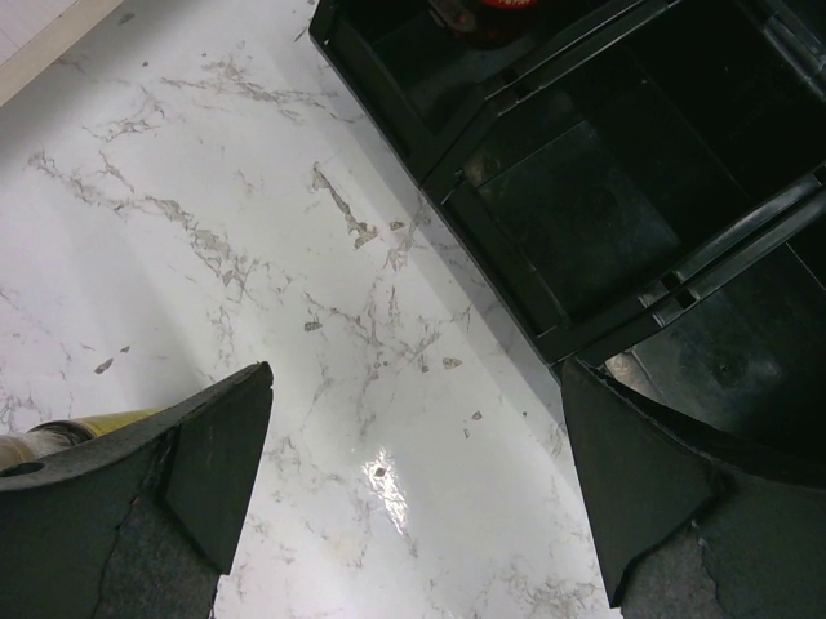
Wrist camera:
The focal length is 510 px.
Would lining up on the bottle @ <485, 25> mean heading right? Yep
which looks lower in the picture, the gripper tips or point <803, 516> Point <803, 516>
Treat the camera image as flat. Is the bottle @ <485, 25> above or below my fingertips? Above
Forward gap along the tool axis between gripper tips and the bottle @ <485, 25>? Around 276 millimeters
